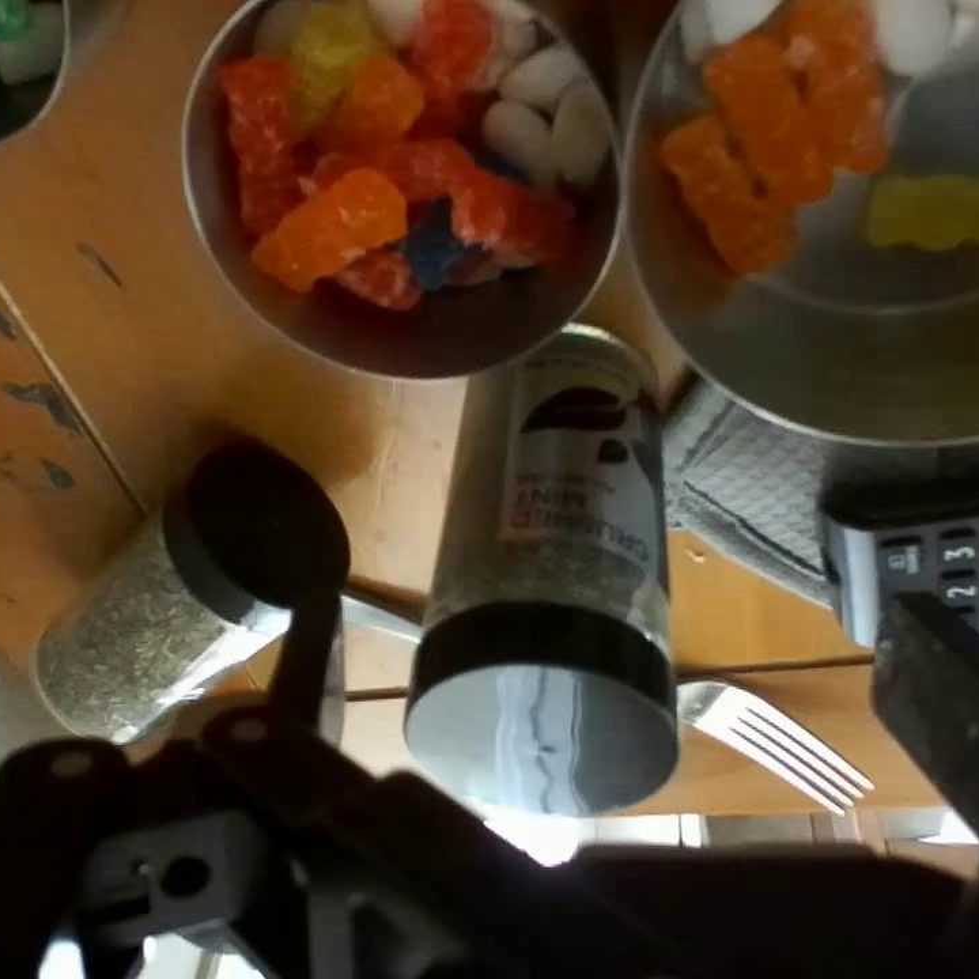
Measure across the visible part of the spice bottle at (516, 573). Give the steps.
Physical span: about 4.0 cm
Edges: (432, 579), (666, 564)
Apparent span = sqrt((666 - 432)^2 + (579 - 564)^2) = 234 px
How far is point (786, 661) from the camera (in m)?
0.269
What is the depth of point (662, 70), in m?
0.153
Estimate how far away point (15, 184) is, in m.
0.200
